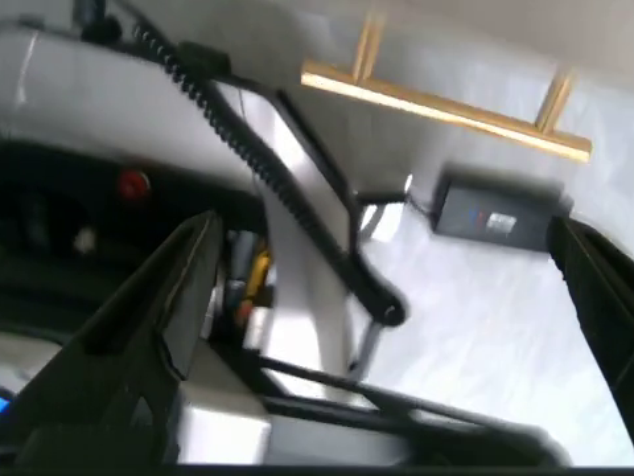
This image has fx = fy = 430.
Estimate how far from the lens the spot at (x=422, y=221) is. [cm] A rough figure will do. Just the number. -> 65
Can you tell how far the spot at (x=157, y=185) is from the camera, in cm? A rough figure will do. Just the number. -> 46
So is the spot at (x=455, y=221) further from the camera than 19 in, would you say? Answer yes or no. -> yes
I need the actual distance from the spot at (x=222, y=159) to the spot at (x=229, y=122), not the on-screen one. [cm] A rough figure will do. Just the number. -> 5
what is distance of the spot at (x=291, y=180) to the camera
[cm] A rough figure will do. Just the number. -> 41
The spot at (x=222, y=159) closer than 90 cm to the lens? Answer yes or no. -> yes
